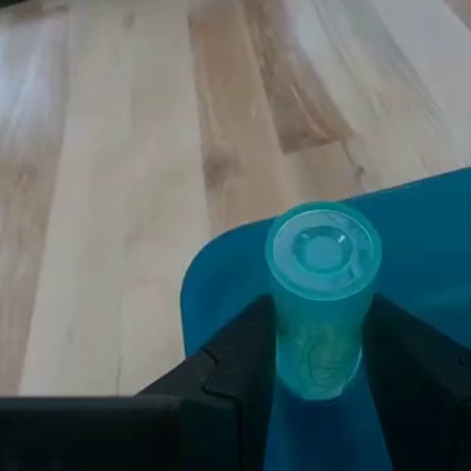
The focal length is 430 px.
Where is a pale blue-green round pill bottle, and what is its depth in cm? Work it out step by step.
Location: (322, 242)
Edge pixels: (275, 301), (370, 301)
Size in pixels = 370 - 275 = 95 px
Real size ≈ 2.0 cm
Distance = focal length × real size / size in pixels = 430 × 2.0 / 95 = 9.1 cm
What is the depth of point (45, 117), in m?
0.287
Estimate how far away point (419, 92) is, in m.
0.238
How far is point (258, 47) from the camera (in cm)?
29.2
